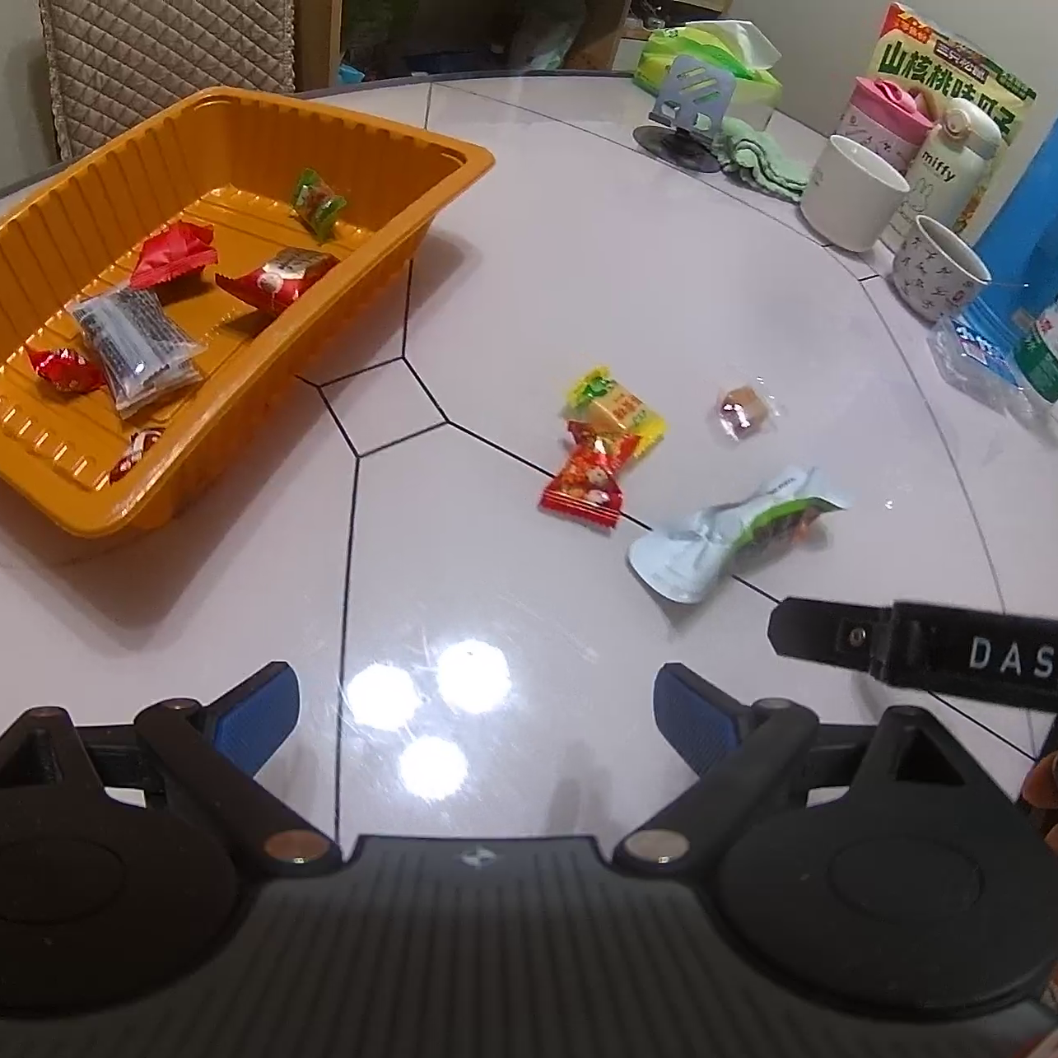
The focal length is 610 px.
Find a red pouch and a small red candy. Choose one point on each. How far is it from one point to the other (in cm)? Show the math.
Red pouch: at (586, 492), depth ≈ 25.5 cm
Small red candy: at (65, 370), depth ≈ 23.6 cm
Offset across the image ≈ 24.8 cm
Depth offset = 25.5 - 23.6 = 1.9 cm
Distance = sqrt(offset across the image^2 + depth offset^2) = sqrt(24.8^2 + 1.9^2) = 24.9 cm
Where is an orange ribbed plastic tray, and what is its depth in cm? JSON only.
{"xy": [221, 161], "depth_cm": 33.1}
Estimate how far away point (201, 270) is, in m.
0.28
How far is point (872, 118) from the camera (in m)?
0.40
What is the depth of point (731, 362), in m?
0.33
